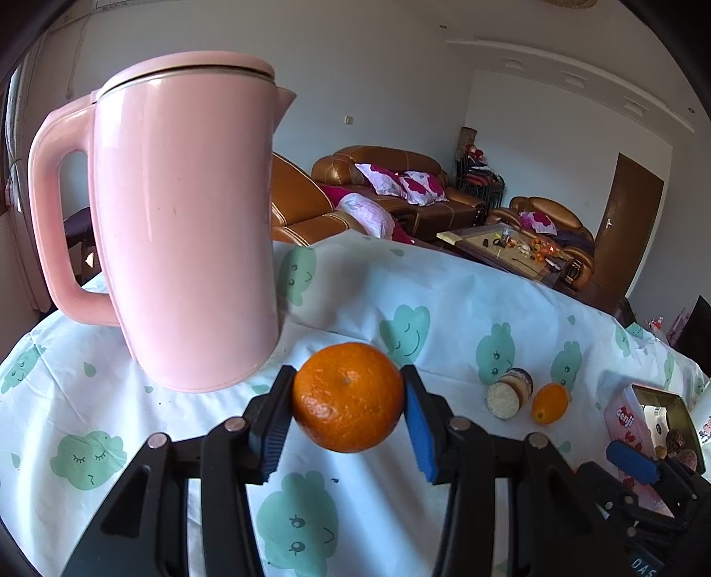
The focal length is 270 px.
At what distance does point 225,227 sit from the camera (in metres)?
0.135

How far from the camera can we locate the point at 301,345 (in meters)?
0.210

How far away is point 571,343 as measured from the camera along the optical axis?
214 millimetres

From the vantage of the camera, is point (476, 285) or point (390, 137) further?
point (390, 137)

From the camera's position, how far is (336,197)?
1.261 metres

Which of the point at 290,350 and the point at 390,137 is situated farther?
the point at 390,137

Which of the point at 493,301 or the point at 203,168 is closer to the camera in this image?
the point at 203,168

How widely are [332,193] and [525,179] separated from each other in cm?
364.2

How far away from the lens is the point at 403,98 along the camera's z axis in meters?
2.504

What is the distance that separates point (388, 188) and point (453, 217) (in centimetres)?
88.1

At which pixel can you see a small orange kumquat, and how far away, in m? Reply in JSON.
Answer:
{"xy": [550, 403], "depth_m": 0.168}

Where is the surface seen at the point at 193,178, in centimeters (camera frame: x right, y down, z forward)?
(-7.4, -6.1, 10.6)

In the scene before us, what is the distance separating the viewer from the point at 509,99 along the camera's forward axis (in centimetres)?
279.1

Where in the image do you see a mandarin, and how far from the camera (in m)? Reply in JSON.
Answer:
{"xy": [348, 396], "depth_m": 0.092}

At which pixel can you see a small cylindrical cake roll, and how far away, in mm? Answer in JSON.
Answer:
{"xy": [509, 392], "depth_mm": 174}

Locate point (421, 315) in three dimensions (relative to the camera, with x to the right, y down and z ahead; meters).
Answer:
(0.064, 0.010, 0.230)

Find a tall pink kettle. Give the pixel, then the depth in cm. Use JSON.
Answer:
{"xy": [186, 221], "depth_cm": 11.6}

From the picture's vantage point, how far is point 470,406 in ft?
0.631

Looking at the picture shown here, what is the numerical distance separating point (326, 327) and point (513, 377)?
165 millimetres

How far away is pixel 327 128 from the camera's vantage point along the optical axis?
2.177 m

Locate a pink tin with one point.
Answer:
[627, 412]

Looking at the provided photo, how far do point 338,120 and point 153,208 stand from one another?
2.718 m
